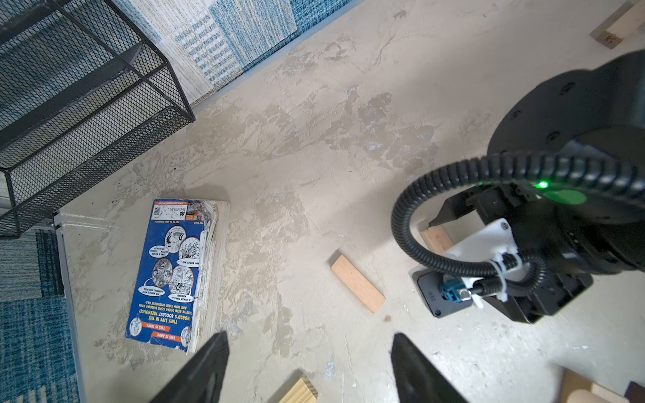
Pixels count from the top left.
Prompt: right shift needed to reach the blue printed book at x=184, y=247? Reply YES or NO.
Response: NO

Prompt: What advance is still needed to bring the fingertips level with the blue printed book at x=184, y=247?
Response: Estimated 211 mm.

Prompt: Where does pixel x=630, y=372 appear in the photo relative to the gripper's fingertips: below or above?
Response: In the photo, pixel x=630, y=372 is below the gripper's fingertips.

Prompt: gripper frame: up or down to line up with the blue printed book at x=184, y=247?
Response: It's down in the gripper's frame.

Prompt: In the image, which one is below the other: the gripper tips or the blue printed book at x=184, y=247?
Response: In the image, the gripper tips are below the blue printed book at x=184, y=247.

